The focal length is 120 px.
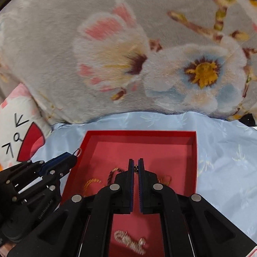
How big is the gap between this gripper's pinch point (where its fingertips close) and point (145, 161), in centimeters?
11.9

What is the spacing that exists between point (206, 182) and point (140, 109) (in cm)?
23.7

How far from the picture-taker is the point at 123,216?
186 mm

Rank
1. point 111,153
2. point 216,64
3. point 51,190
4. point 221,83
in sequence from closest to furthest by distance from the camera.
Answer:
1. point 51,190
2. point 216,64
3. point 221,83
4. point 111,153

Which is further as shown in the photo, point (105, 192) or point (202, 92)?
point (202, 92)

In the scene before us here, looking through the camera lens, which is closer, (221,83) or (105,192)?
(105,192)

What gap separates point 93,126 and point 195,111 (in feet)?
1.010

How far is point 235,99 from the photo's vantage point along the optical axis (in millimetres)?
185

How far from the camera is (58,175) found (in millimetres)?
121

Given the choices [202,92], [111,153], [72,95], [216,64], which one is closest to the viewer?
[216,64]

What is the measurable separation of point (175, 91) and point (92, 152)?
244 mm

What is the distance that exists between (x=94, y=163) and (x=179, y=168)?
196mm

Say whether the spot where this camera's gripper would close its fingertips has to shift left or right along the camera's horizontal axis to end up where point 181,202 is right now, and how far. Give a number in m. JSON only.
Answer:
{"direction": "right", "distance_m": 0.024}

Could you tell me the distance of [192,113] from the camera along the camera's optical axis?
25.6cm

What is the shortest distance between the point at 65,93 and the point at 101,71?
16.1 centimetres

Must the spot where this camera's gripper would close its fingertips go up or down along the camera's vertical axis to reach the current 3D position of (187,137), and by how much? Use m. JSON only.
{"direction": "up", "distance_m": 0.025}

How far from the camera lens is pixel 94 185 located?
0.805ft

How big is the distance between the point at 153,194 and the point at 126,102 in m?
0.262

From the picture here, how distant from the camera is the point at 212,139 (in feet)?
0.698

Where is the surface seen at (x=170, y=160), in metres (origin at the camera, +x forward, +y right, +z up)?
(0.221, 0.081, -0.063)

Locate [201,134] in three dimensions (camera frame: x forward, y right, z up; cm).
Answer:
(22.7, 15.6, -1.1)

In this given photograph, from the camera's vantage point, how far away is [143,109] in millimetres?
321

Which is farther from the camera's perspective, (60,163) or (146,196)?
(60,163)

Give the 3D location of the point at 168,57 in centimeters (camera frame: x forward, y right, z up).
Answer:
(17.2, 6.5, 12.1)

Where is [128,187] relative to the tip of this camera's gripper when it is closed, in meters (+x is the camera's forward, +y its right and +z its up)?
(-0.047, -0.011, -0.001)

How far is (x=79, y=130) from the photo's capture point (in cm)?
40.8

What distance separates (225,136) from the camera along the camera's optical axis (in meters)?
0.205
